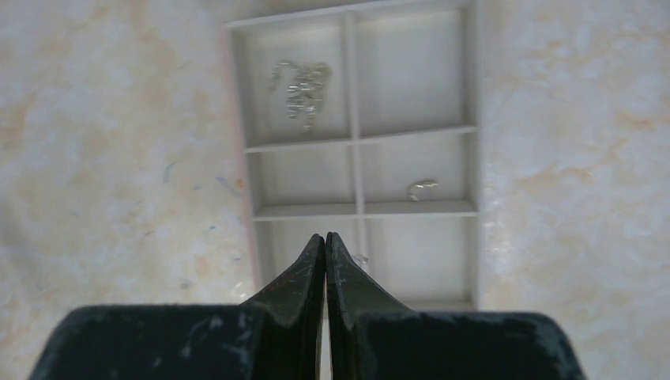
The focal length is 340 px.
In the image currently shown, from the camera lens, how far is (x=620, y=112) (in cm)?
22.7

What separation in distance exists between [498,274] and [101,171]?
33.9cm

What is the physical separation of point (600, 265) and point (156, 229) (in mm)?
355

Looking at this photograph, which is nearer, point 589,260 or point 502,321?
point 502,321

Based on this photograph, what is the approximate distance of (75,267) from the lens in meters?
0.32

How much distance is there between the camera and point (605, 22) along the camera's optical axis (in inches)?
8.60

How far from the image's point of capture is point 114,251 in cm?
30.7

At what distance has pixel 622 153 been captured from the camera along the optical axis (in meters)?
0.23

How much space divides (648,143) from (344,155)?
8.17 inches

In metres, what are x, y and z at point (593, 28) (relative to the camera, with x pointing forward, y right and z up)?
(0.220, 0.169, 0.106)

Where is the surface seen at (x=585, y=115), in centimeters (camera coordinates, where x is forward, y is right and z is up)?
(23.1, 17.1, 5.3)

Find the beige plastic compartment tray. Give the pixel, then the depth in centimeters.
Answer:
(471, 118), 23.0 centimeters

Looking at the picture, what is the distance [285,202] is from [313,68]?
0.10 m

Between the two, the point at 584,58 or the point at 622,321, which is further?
the point at 622,321

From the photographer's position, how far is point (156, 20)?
0.852ft

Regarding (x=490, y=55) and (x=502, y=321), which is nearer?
(x=502, y=321)

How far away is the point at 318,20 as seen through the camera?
22.7cm

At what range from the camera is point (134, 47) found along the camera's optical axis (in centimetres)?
26.6
